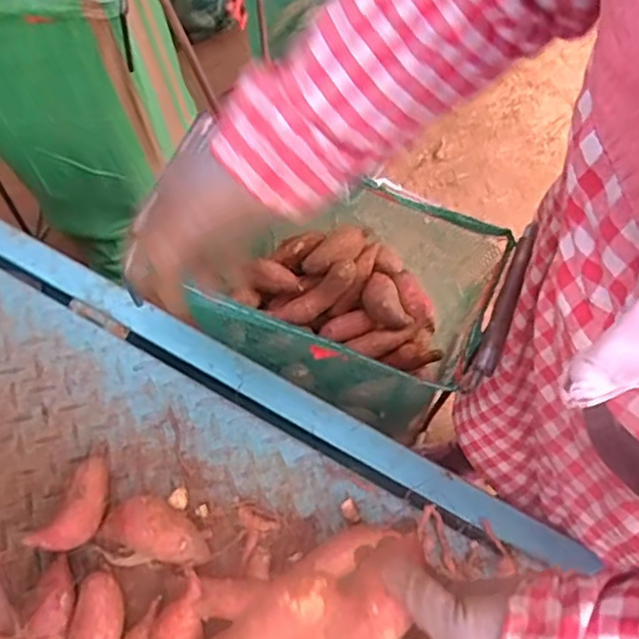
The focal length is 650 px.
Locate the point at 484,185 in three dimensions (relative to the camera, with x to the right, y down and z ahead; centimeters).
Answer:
(37.2, -30.2, 146.8)

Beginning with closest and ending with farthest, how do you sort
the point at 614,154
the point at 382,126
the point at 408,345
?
the point at 614,154 < the point at 382,126 < the point at 408,345

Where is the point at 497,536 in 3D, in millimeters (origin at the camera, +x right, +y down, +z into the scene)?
(180, 218, 657)

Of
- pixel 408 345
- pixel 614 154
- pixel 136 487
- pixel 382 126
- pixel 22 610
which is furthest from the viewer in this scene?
pixel 408 345

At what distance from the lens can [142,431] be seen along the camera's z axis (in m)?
0.681

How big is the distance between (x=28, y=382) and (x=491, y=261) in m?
0.522

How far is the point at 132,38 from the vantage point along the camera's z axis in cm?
76.3

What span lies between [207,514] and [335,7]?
1.536 ft

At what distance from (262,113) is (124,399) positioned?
381mm

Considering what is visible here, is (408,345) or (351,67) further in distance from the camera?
(408,345)

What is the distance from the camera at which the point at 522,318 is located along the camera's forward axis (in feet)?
1.925

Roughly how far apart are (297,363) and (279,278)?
0.418 feet

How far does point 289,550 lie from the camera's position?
0.628 metres

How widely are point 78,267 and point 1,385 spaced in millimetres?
157

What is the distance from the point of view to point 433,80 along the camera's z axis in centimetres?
41.8

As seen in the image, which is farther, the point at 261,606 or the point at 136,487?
the point at 136,487

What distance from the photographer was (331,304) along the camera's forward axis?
95.0cm

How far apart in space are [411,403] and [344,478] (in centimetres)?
31.8

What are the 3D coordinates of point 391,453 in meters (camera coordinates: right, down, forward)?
(0.076, 0.141, 0.686)

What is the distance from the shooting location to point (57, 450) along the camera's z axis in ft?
2.189

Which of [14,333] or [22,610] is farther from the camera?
[14,333]

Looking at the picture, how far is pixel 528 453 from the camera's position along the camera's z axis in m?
0.680

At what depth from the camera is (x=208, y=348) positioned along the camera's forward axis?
73.1cm
